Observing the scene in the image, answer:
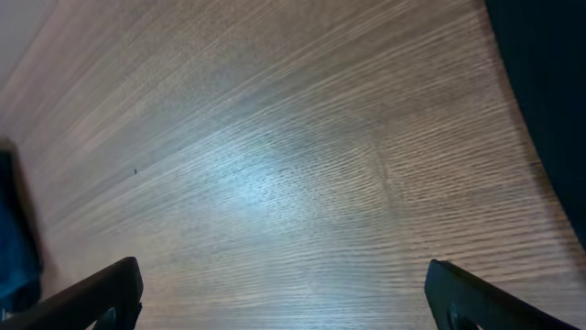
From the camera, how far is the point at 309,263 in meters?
0.221

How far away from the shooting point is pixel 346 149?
196 millimetres

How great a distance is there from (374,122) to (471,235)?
0.084m

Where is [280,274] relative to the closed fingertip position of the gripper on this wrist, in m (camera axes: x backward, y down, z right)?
(-0.141, 0.053, -0.007)

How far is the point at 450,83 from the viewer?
0.162 meters

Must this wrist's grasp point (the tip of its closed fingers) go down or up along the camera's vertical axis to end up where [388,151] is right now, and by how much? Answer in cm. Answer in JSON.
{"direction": "up", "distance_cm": 4.2}

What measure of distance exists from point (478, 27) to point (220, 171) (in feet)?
0.664

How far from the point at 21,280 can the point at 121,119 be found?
36.7cm

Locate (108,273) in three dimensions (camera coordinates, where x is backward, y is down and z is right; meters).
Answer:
(-0.078, 0.029, -0.048)

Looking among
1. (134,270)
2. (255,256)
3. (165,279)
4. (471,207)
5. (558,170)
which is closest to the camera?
(134,270)

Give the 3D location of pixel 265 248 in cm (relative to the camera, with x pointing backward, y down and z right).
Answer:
(-24.0, 6.8, -2.0)

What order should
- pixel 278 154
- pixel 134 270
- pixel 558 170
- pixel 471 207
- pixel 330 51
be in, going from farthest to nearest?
pixel 278 154 > pixel 330 51 > pixel 471 207 > pixel 558 170 > pixel 134 270

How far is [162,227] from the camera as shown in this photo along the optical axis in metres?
0.303

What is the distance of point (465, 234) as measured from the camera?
16.7cm

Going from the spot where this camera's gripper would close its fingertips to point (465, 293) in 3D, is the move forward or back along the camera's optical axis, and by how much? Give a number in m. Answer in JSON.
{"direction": "back", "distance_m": 0.019}

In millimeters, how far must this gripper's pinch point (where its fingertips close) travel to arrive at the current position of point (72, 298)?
57

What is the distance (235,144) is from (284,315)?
14.4 centimetres

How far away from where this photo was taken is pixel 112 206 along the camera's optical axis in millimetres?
345

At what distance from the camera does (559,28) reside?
132 millimetres

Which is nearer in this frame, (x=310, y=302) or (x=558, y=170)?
(x=558, y=170)

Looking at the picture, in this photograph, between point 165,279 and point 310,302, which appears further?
point 165,279

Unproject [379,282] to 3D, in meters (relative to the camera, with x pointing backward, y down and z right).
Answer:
(-0.196, 0.079, 0.059)

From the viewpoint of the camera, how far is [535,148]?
144mm

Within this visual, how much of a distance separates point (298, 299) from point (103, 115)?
0.947ft

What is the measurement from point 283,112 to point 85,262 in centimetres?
36.7

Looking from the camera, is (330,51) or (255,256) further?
(255,256)

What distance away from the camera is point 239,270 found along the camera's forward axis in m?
0.257
